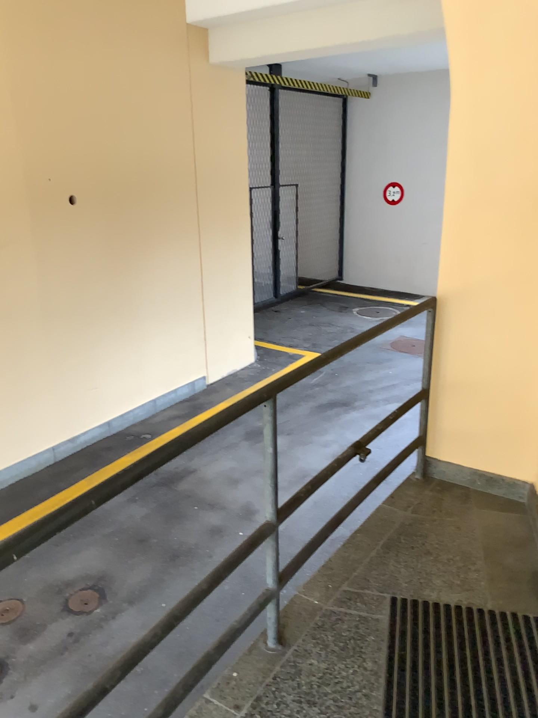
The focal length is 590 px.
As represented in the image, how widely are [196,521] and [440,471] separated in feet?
6.20

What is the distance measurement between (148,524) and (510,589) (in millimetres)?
2615

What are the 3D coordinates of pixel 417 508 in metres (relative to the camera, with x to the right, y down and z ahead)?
(0.71, 0.74, 2.80)

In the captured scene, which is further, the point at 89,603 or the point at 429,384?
the point at 89,603

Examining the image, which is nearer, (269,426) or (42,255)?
(269,426)

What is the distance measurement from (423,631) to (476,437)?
1.14 metres

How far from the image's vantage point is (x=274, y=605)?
6.67ft

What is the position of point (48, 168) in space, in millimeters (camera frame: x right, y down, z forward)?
(-1781, -1477, 4797)

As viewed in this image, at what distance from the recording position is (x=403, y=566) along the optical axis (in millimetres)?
2361

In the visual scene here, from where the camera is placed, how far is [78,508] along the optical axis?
45.2 inches

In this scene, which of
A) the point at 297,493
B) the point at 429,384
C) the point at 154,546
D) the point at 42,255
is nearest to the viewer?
the point at 297,493

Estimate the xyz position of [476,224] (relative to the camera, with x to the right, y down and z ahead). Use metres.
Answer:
(0.92, -0.56, 2.63)

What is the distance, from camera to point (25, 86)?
4527 mm

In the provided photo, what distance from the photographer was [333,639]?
79.1 inches

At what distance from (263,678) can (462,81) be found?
2403 mm

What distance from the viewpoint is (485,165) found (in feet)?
8.34

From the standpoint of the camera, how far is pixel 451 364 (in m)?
2.87

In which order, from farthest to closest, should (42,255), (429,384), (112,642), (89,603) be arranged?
(42,255), (89,603), (112,642), (429,384)

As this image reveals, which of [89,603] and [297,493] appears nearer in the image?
[297,493]

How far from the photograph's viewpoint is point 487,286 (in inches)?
105

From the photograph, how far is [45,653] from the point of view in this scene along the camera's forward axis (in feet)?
10.2

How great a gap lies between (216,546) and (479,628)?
7.32ft

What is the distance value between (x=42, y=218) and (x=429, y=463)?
3.58 m
